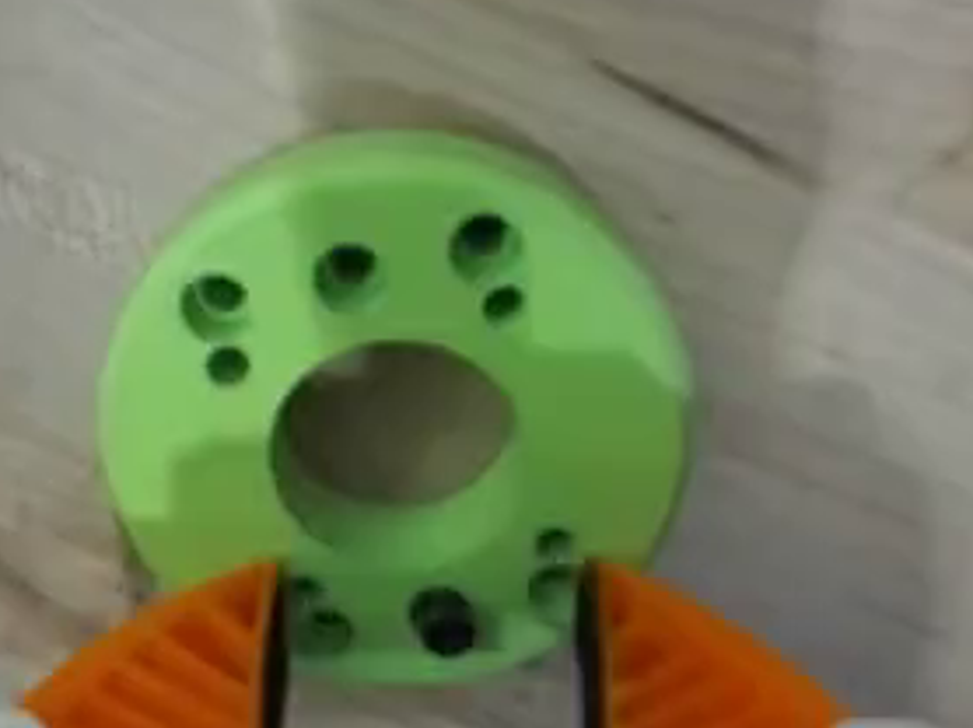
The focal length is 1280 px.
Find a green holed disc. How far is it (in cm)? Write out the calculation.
Position in the image: (400, 271)
Edges: (154, 257), (650, 554)
Apparent size = sqrt((650 - 154)^2 + (554 - 257)^2) = 578 px
True size: about 8.6 cm
Distance from the camera = focal length * true size / apparent size = 1280 * 8.6 / 578 = 19.0 cm
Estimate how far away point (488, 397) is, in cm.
20.2
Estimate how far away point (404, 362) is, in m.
0.201
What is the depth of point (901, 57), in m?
0.179
